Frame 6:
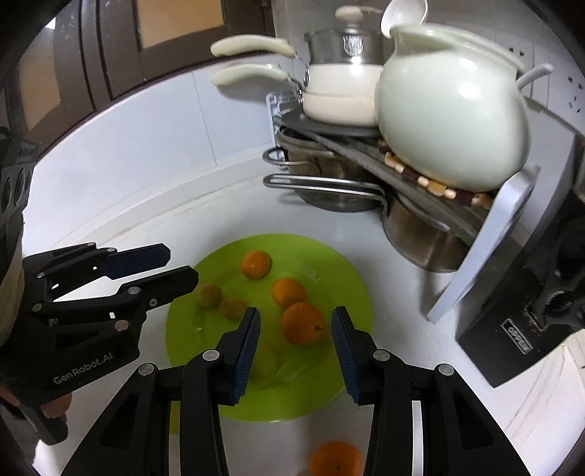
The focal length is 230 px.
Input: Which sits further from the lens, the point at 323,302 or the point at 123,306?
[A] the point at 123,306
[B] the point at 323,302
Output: B
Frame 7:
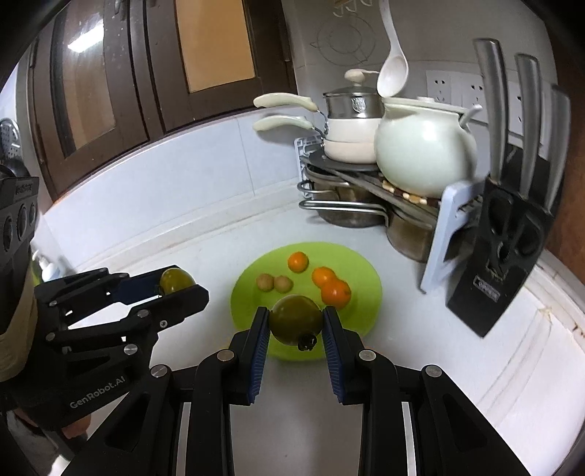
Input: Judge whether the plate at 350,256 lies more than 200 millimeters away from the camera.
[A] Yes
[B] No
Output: A
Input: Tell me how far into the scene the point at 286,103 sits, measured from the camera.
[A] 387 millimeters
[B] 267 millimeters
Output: A
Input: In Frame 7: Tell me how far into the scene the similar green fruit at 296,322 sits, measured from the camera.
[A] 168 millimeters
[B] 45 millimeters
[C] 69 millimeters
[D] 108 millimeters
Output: D
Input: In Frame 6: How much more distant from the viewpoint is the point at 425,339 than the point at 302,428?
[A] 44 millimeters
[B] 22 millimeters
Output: A
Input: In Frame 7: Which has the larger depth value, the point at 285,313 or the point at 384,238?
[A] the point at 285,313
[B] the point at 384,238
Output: B
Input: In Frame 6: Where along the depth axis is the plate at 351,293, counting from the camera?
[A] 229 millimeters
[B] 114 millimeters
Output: A
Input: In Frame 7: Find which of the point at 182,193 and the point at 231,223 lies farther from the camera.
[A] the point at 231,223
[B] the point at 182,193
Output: A
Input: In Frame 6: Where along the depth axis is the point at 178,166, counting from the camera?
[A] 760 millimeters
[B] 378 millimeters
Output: B
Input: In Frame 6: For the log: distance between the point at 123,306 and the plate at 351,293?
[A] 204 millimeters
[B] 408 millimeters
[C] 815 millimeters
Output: A
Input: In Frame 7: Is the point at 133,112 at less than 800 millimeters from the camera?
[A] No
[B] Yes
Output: B
